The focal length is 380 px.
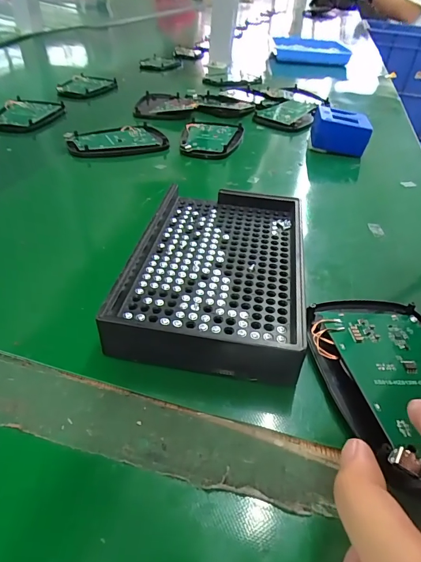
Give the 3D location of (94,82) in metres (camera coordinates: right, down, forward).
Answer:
(-0.172, -0.295, 0.557)

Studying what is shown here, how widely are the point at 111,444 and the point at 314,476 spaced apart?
0.251 ft

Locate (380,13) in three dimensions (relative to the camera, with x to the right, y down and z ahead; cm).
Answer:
(92.0, -144.3, 202.6)

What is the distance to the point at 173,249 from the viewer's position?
0.725 feet

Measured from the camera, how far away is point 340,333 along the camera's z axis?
180 millimetres

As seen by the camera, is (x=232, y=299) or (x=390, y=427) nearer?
(x=390, y=427)

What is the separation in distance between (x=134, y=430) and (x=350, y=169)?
1.056ft

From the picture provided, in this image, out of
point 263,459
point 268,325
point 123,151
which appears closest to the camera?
point 263,459

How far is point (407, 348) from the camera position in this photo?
0.582 ft

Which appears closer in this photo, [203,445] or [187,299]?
[203,445]

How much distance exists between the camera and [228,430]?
149 millimetres

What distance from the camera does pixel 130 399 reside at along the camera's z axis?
0.520 feet

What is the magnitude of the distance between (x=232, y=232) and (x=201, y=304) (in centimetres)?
6.9

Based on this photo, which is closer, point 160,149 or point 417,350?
point 417,350

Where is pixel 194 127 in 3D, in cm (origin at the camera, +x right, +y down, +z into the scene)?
(-1.7, -16.8, 41.2)

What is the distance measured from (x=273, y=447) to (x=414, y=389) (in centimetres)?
6.6

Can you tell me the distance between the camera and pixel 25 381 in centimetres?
16.2

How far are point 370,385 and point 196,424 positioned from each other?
7.5 centimetres

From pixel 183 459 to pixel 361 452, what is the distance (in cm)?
6.5

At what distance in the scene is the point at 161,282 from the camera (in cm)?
19.7

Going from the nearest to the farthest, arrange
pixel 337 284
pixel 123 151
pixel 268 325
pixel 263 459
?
pixel 263 459 < pixel 268 325 < pixel 337 284 < pixel 123 151

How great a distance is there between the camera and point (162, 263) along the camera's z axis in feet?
0.686

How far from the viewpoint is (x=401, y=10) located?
1905mm
